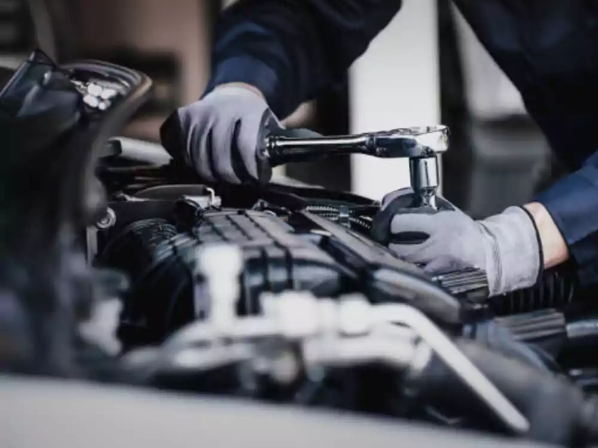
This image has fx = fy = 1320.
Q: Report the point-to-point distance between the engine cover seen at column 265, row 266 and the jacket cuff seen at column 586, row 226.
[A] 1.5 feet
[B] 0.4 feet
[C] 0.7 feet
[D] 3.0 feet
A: [A] 1.5 feet
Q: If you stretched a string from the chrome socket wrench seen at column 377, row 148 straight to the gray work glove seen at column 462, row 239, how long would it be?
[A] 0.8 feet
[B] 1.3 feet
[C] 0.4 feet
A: [C] 0.4 feet
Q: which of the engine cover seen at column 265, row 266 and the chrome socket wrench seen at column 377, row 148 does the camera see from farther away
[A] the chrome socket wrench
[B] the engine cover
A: [A] the chrome socket wrench
